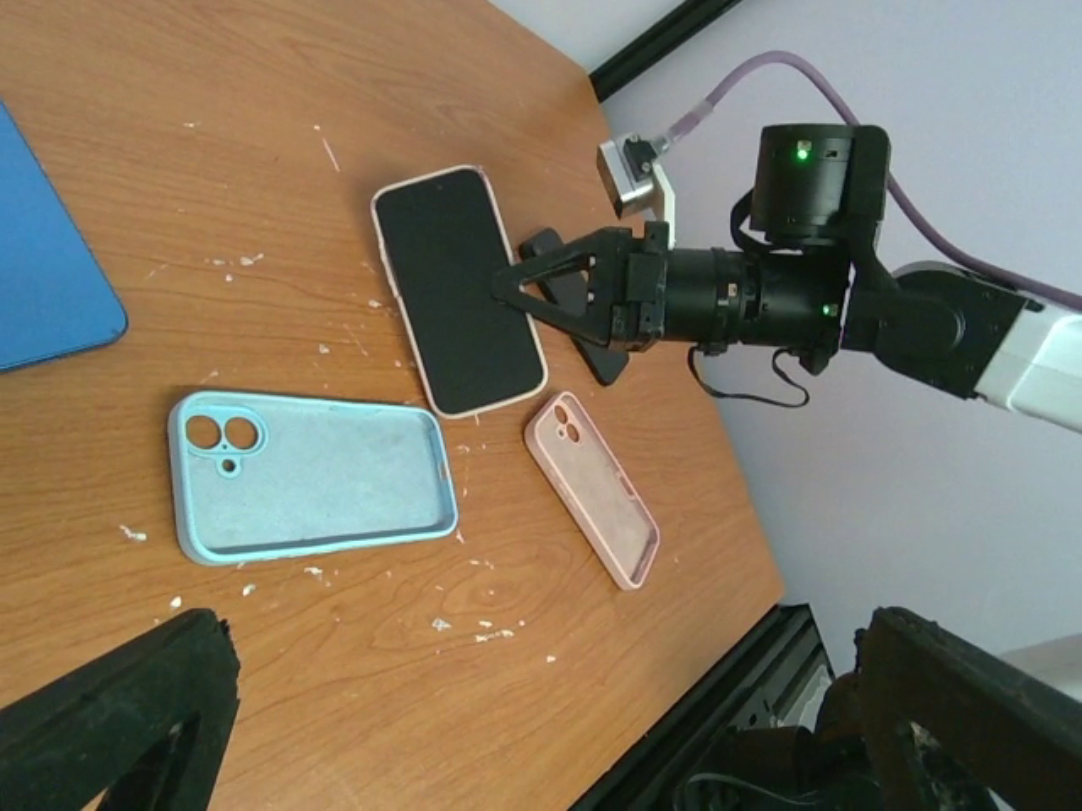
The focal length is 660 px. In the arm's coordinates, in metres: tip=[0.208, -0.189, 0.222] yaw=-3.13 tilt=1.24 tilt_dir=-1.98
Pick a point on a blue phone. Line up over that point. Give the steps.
Blue phone: pixel (61, 308)
Where the gripper would land: (36, 768)
Offset right in the image ≈ -0.055 m, after correcting for the viewing angle (in raw pixels, the point is right of the landing spot)
Offset up in the image ≈ 0.154 m
Image right, in the arm's axes = (cos(yaw), sin(yaw)) = (cos(-3.13), sin(-3.13)) = (-1.000, -0.012)
Image up, in the arm's axes = (-sin(yaw), cos(yaw)) = (0.012, -1.000)
Move = offset right × image right + offset up × image up = -0.055 × (-1.000, -0.012) + 0.154 × (0.012, -1.000) = (0.057, -0.153) m
Target = tip + move = (0.208, -0.189) + (0.057, -0.153) = (0.265, -0.342) m
Length of the move = √(0.057² + (-0.153)²) = 0.163 m
Lined up to begin with (within 0.02 m)? 0.163 ≥ 0.02, so no
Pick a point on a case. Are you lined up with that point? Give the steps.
Case: pixel (335, 473)
Where the gripper would land: (36, 768)
Offset right in the image ≈ 0.080 m
Offset up in the image ≈ 0.139 m
Image right, in the arm's axes = (cos(yaw), sin(yaw)) = (cos(-3.13), sin(-3.13)) = (-1.000, -0.012)
Image up, in the arm's axes = (-sin(yaw), cos(yaw)) = (0.012, -1.000)
Move = offset right × image right + offset up × image up = 0.080 × (-1.000, -0.012) + 0.139 × (0.012, -1.000) = (-0.078, -0.140) m
Target = tip + move = (0.208, -0.189) + (-0.078, -0.140) = (0.130, -0.329) m
Length of the move = √((-0.078)² + (-0.140)²) = 0.160 m
Lined up (within 0.02 m)? 0.160 ≥ 0.02, so no
